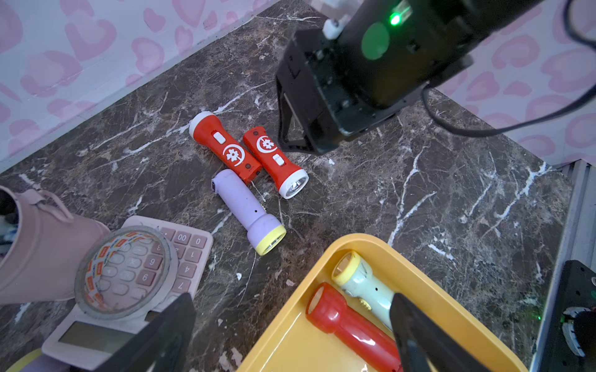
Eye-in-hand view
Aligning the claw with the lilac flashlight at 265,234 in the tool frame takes 0.032 m to the left and 0.077 m down.
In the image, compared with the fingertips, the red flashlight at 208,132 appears higher.
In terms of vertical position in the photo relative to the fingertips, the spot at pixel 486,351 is further down.
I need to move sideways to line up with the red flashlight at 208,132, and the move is 0.123 m to the left.
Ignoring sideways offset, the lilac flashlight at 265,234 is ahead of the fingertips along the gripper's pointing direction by 0.138 m.
